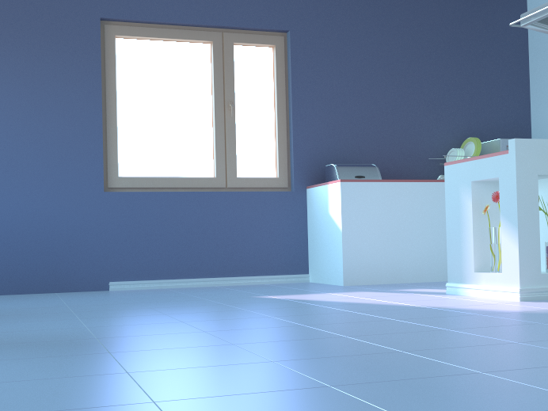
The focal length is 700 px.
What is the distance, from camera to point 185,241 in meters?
5.19

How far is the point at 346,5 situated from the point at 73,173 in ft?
8.45

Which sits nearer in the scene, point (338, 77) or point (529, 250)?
point (529, 250)

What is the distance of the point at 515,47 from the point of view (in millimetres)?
6320

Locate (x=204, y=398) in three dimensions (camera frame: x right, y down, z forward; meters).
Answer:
(-0.14, 0.40, 1.42)

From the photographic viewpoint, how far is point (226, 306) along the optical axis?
3549 millimetres

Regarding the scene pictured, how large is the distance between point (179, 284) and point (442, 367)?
11.7 ft

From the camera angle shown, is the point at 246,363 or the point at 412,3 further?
the point at 412,3

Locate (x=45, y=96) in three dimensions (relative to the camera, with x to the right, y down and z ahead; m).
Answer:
(-1.61, -0.77, 4.89)

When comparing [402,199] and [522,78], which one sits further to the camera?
[522,78]

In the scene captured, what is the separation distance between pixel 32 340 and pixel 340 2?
420 centimetres

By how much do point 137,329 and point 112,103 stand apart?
2.85 meters

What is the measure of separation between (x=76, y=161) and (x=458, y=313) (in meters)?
3.03

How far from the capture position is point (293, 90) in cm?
556

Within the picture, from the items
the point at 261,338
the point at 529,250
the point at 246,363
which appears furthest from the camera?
the point at 529,250

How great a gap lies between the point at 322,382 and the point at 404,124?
454 centimetres

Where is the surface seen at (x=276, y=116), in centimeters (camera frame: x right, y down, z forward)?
(2, -69, 555)

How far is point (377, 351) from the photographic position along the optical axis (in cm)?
201

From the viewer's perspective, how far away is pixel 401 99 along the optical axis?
19.3 ft

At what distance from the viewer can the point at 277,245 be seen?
5.44 m

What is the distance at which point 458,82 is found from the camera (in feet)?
20.0

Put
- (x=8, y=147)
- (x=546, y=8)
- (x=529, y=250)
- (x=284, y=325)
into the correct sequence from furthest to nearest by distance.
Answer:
(x=8, y=147), (x=546, y=8), (x=529, y=250), (x=284, y=325)

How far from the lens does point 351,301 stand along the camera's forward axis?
12.1 feet
